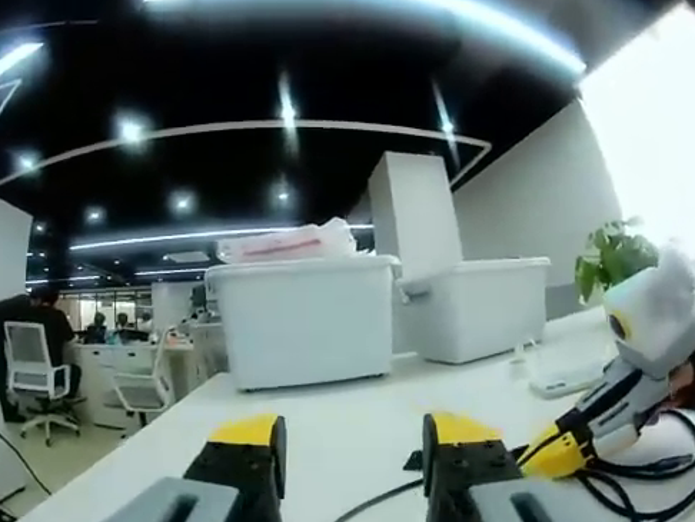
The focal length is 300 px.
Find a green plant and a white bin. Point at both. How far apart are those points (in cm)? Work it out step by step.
Green plant: at (608, 258), depth ≈ 68.3 cm
White bin: at (303, 321), depth ≈ 63.1 cm
Difference across the image ≈ 89.7 cm
Depth difference = 68.3 - 63.1 = 5.2 cm
Distance = sqrt(difference across the image^2 + depth difference^2) = sqrt(89.7^2 + 5.2^2) = 89.9 cm
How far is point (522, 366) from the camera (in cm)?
44.3
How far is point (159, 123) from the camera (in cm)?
234.8
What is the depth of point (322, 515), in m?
0.169
